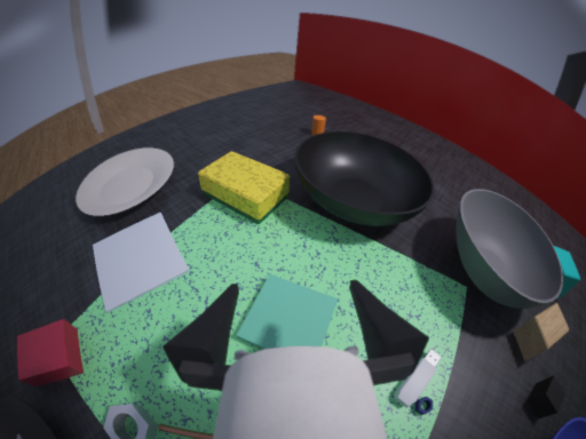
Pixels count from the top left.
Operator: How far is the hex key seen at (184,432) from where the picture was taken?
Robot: Approx. 112 mm
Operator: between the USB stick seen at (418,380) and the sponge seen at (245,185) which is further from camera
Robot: The sponge
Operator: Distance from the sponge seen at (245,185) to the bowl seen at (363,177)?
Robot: Approx. 161 mm
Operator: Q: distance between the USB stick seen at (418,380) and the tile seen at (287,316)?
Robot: Approx. 113 mm
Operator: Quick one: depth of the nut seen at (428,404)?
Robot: Approx. 133 mm
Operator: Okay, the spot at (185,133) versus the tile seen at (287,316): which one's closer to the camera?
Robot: The tile seen at (287,316)
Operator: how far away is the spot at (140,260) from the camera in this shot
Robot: Approx. 206 mm
